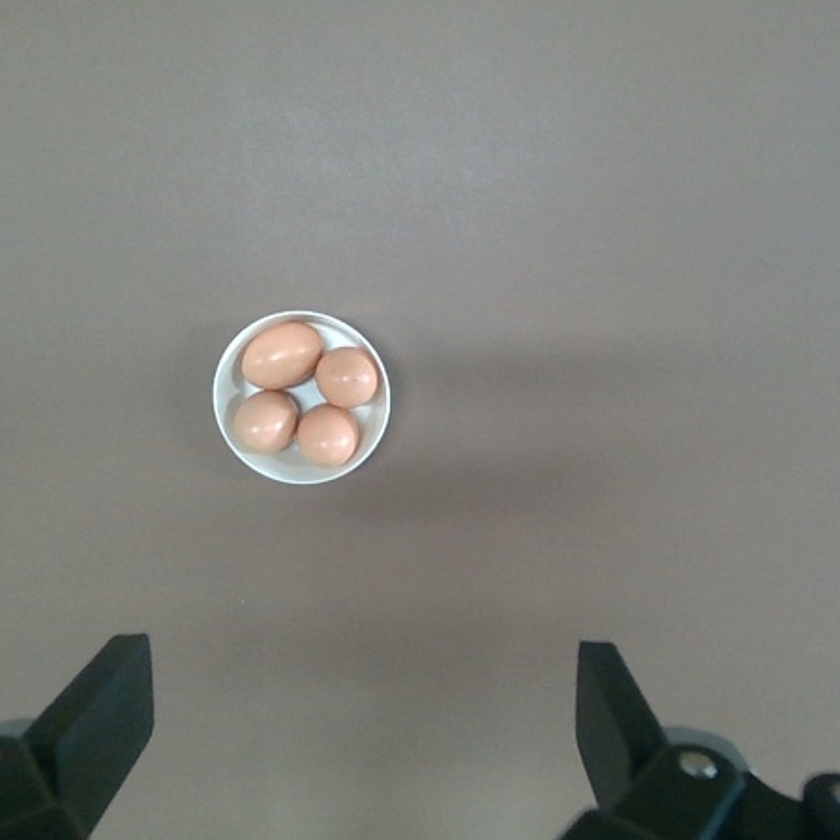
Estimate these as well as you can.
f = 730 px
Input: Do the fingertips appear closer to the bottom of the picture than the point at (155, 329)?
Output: yes
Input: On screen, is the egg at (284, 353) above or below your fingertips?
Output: above
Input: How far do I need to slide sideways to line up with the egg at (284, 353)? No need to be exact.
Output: 77 millimetres to the left
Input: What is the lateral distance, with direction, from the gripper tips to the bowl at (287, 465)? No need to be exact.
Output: 77 millimetres to the left
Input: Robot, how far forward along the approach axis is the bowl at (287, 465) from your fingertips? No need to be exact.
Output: 341 millimetres
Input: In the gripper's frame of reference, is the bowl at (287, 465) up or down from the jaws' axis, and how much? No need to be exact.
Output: 30 millimetres down
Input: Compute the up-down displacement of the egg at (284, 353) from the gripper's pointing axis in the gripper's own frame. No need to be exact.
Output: 48 millimetres up
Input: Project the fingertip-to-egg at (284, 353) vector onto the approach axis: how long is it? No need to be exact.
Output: 335 millimetres
